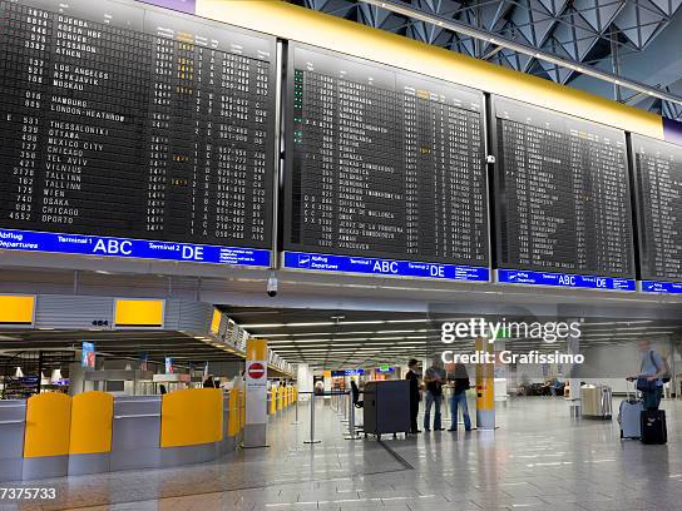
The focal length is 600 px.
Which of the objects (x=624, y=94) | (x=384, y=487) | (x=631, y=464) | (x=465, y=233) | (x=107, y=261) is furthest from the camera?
(x=624, y=94)

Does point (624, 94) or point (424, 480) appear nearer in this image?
point (424, 480)

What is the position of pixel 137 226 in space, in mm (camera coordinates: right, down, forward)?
(-2271, -329, 6802)

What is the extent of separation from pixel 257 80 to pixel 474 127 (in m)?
3.44

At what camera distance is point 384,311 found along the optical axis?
11.1 metres

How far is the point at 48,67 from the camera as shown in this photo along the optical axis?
6.71m

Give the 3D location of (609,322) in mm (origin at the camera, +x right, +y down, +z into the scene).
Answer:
(5678, 1416, 12600)

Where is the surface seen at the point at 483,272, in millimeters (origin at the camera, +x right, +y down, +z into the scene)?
(2064, 245, 8705)

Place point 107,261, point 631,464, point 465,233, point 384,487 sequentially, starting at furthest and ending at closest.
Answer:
point 465,233 → point 107,261 → point 631,464 → point 384,487

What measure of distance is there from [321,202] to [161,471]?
3740 mm

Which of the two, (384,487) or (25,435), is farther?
(25,435)

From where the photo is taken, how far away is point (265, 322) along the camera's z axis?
14045 millimetres

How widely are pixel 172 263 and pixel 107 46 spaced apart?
8.58ft

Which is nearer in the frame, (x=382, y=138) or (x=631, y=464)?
(x=631, y=464)

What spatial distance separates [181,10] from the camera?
24.7 ft

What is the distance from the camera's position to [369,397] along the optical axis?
10678 mm

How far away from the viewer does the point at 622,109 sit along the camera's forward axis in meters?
10.8

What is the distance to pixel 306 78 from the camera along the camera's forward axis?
26.4 ft

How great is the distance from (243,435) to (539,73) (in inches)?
456

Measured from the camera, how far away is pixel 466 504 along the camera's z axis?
14.5ft

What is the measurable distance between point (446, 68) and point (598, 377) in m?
10.3

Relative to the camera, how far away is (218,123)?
7.47 m

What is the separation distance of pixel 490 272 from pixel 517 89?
3.23 meters
